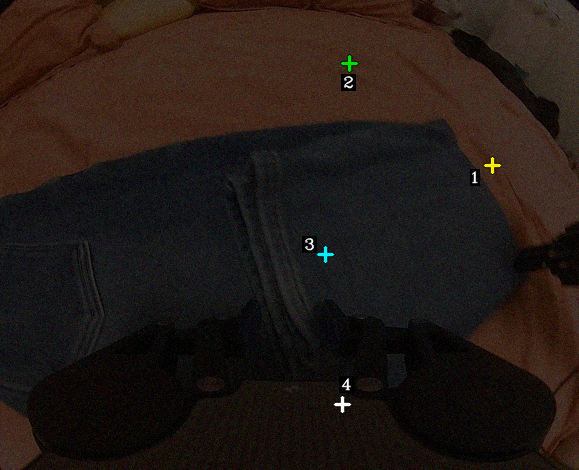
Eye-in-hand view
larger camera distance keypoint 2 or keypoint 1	Keypoint 2
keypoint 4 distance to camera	5.4 centimeters
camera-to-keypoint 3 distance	18.2 centimeters
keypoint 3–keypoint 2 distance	31.6 centimeters
